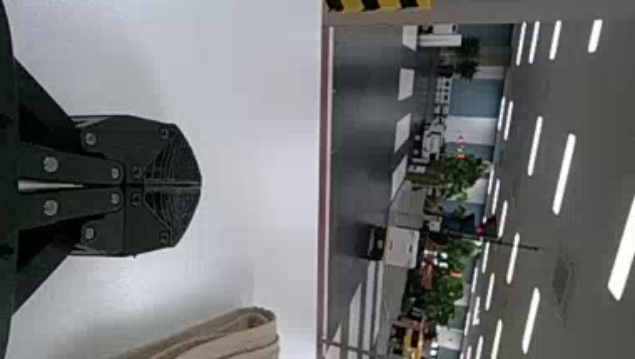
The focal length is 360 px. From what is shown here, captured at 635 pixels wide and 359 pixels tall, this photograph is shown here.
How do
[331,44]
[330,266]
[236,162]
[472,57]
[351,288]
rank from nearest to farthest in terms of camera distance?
[236,162]
[331,44]
[330,266]
[351,288]
[472,57]

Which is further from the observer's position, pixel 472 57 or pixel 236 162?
pixel 472 57

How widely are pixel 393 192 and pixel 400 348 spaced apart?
138.96 inches

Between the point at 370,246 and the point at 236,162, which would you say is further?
the point at 370,246

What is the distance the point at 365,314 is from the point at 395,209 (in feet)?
7.405

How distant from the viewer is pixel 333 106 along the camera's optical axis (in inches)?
122.97

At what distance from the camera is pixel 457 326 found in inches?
543.79

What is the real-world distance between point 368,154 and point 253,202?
14.381 feet

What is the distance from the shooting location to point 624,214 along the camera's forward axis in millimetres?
3566

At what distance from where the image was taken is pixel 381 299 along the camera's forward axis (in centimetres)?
694.2

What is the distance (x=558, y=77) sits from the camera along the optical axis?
257.10 inches

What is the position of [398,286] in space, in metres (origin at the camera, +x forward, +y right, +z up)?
(9.060, 2.044, -2.703)

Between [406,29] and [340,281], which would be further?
[406,29]

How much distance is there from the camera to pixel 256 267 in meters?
0.365

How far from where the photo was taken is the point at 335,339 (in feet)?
13.507

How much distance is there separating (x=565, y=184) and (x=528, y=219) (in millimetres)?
2153

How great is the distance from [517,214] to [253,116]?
9.679 metres

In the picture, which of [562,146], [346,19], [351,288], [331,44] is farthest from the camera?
[562,146]

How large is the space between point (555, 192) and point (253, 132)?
6853mm

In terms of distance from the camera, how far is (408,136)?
8.102 m

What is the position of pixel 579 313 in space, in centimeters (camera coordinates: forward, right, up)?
(431.5, 319.3, -163.5)

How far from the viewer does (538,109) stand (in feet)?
25.357

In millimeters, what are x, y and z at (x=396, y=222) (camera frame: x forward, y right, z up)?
(7105, 1562, -858)
